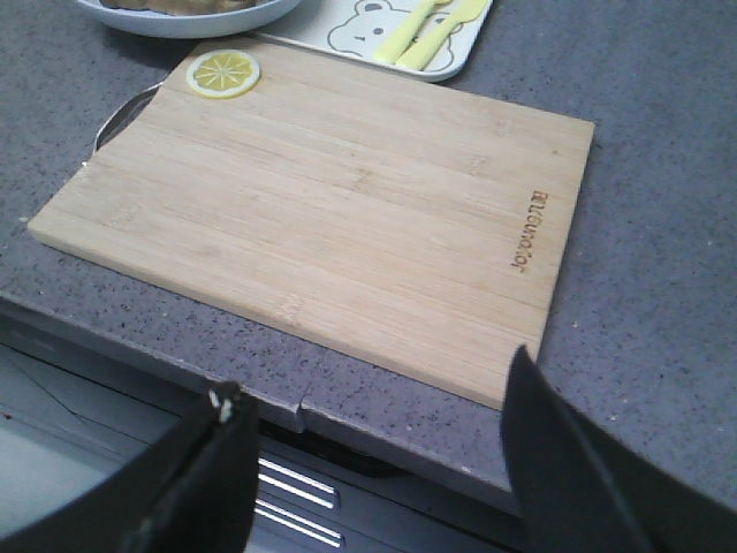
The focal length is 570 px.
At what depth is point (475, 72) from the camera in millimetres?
489

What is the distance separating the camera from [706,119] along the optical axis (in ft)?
1.505

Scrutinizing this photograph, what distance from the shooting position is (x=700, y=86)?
481 mm

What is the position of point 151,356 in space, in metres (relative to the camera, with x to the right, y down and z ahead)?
(-0.127, 0.055, 0.338)

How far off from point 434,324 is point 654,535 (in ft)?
0.879

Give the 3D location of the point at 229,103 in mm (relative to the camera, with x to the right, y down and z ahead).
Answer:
(-104, -123, 438)

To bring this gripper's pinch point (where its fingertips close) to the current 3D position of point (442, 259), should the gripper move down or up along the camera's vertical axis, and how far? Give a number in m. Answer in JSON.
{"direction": "up", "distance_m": 0.034}

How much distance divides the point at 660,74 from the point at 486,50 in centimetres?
14.9

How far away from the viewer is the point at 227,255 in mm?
357

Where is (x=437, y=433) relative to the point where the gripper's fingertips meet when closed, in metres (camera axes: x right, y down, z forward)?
(0.036, 0.061, 0.193)

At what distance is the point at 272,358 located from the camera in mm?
334

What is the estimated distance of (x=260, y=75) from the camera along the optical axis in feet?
1.495

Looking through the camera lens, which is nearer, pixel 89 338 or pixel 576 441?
pixel 576 441

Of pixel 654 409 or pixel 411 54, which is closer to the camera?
pixel 654 409

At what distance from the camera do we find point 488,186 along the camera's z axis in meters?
0.391

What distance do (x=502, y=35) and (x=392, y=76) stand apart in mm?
135

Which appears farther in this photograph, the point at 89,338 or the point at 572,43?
the point at 572,43

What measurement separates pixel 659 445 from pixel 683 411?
2.7 cm

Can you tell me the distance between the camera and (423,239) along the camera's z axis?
364mm

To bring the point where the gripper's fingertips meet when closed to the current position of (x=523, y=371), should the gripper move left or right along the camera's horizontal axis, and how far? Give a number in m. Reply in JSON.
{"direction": "right", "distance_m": 0.029}

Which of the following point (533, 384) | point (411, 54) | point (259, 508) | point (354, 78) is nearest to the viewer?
point (533, 384)

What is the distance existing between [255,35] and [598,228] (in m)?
0.322

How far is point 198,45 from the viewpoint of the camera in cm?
48.0

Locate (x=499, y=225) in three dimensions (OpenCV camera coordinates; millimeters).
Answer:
(88, -25, 371)

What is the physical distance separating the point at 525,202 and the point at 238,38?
0.919 ft

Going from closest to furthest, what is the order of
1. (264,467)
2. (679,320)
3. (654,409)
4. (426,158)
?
(654,409) < (679,320) < (426,158) < (264,467)

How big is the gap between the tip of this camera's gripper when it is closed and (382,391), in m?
0.210
